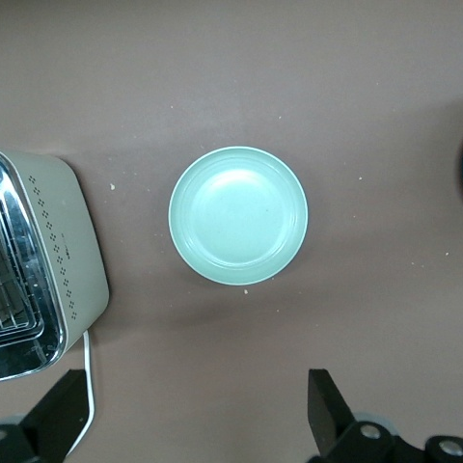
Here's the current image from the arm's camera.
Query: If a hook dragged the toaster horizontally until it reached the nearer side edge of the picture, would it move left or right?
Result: Left.
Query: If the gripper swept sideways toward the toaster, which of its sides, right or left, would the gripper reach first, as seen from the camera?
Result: Right.
